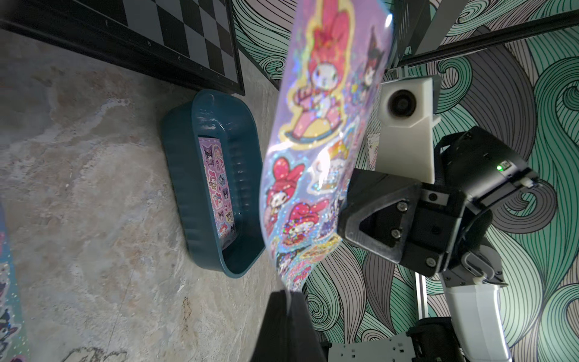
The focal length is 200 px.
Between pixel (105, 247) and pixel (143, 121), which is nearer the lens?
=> It looks like pixel (105, 247) is nearer.
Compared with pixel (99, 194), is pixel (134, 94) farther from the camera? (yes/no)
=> Yes
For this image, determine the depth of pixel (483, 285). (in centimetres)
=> Maybe 25.4cm.
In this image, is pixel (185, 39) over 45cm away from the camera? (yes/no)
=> No
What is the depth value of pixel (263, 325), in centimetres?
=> Estimated at 6.4cm.
